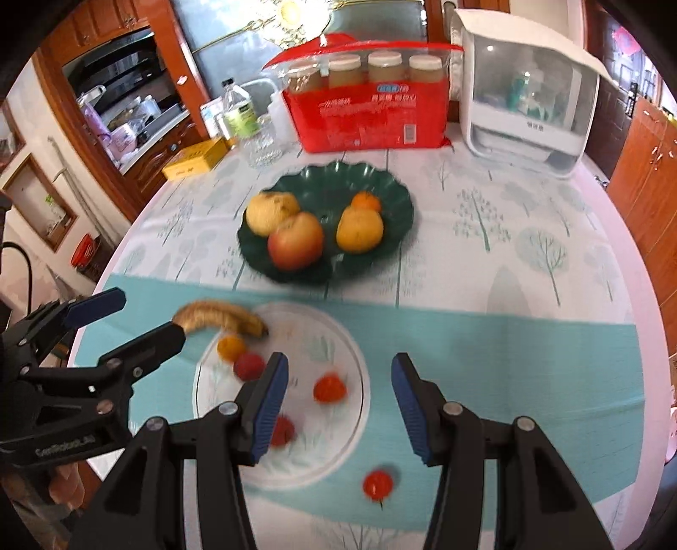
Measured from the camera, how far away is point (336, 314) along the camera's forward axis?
27.8 centimetres

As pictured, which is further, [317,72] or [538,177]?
[538,177]

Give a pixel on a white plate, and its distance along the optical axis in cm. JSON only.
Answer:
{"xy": [334, 448], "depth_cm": 20.6}

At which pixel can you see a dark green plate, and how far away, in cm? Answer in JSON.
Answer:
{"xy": [393, 198], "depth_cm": 33.5}

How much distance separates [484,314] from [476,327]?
0.018 meters

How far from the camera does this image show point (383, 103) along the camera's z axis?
34.3 centimetres

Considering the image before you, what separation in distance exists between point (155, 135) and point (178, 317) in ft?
5.137

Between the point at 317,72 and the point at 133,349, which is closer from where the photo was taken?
the point at 133,349

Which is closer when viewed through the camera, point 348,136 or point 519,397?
point 519,397

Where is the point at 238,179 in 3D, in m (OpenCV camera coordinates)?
(-0.211, -0.232, 0.474)

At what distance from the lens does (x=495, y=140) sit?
350 mm

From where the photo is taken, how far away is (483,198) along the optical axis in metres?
0.332

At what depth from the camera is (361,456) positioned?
19.8 centimetres

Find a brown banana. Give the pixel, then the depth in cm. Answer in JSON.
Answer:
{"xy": [220, 317], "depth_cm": 26.5}

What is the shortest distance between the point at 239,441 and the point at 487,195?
42.3cm

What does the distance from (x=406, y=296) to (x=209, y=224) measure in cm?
35.8

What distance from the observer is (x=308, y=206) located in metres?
0.368

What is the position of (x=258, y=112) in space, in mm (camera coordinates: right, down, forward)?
(-206, -452, 519)

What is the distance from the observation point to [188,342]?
29.0 centimetres

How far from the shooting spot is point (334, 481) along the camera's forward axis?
18.9 cm
